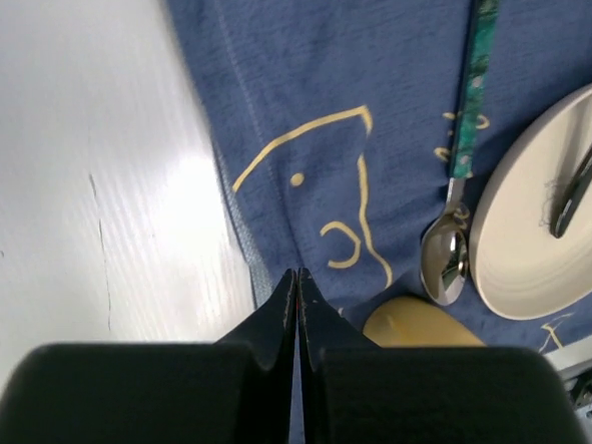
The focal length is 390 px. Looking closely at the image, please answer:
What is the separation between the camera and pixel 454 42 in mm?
209

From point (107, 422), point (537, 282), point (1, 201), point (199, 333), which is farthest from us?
point (537, 282)

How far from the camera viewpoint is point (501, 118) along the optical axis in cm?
24.2

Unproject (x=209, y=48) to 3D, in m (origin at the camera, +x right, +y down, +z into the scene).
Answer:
(-0.038, -0.077, 0.172)

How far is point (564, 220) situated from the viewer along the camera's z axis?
0.30 metres

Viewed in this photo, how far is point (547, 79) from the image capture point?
24.0cm

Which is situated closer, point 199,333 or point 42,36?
point 42,36

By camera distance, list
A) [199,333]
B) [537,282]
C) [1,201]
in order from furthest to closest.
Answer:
[537,282], [199,333], [1,201]

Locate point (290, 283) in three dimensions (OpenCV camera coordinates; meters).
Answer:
(-0.002, 0.020, 0.126)

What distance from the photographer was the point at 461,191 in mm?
253

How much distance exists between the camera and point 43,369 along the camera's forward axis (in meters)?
0.03

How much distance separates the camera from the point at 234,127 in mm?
192

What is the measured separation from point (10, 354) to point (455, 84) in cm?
29.3

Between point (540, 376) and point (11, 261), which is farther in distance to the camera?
point (11, 261)

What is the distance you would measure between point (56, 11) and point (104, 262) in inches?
4.62

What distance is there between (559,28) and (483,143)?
0.08 m

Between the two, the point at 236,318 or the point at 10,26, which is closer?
the point at 10,26

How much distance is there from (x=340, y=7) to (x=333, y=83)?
0.03 meters

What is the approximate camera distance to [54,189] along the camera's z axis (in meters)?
0.18

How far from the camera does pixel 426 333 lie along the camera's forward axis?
0.820 feet

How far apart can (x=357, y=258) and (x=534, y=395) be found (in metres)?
0.21

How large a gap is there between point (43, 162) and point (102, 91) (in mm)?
43

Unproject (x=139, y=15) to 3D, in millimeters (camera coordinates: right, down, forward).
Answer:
(-65, -86, 162)
